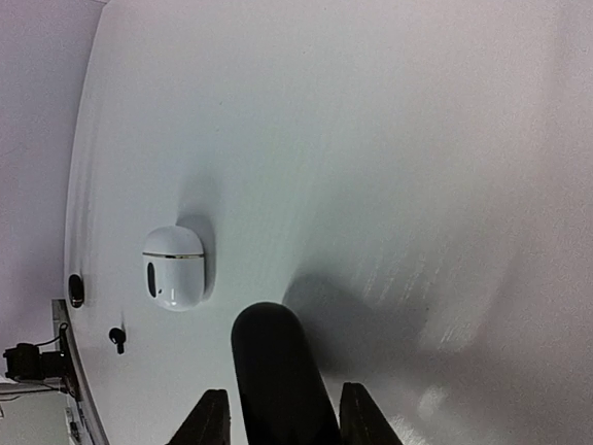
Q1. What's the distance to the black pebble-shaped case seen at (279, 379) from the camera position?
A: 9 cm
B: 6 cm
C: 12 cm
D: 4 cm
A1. A

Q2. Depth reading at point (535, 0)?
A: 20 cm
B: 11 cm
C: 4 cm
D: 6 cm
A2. D

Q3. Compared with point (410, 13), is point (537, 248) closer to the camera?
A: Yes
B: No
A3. A

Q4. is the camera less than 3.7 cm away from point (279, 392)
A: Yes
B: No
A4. B

